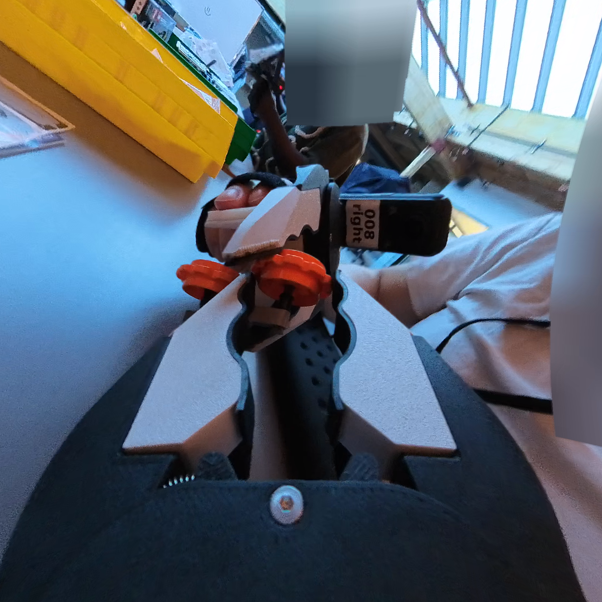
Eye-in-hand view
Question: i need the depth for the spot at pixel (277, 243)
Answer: 126 mm.

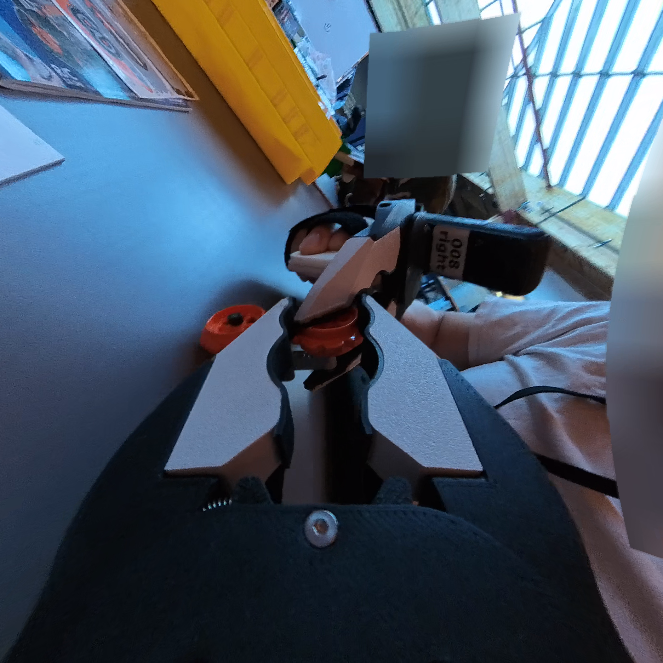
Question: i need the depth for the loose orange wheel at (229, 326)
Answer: 142 mm.

